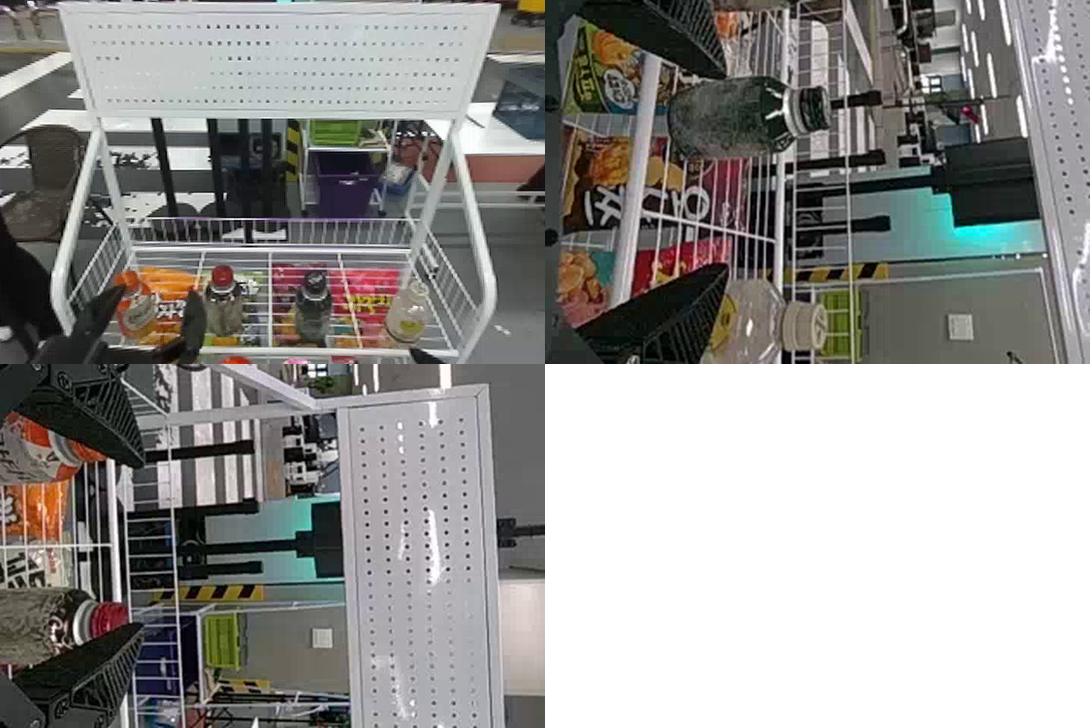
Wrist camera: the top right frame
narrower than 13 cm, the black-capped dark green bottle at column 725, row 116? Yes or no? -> yes
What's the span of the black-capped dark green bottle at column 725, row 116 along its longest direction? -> around 13.5 cm
